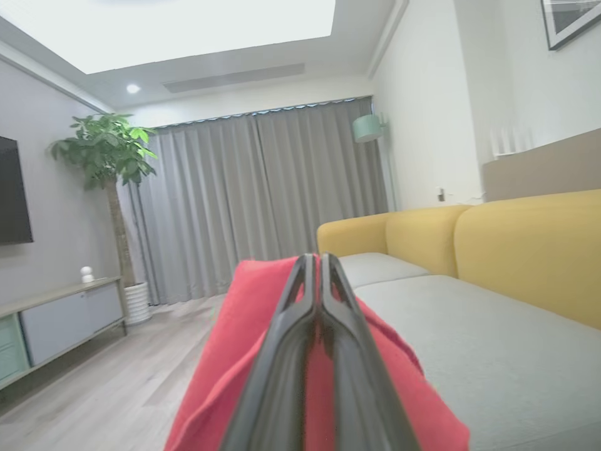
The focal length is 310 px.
the depth at the surface at (425,127) in feet? Tell me briefly.
It's roughly 7.6 ft from the lens.
Along the viewing direction, how far away is the surface at (503,309) in feet? Tell me briefly.
Its depth is about 2.9 ft.
What's the depth to the surface at (402,19) in feet? Tell me briefly.
8.0 ft from the camera.
Quick one: depth of the surface at (208,59) in feet? Tell me briefly.
It's about 9.6 ft away.
For the surface at (322,67) and the surface at (57,139), how much farther from the camera is the first in feet? Tell me briefly.
Estimated 2.4 ft.
Along the viewing direction, how far away is the surface at (299,128) in feet? Tell me briefly.
11.8 ft or so.
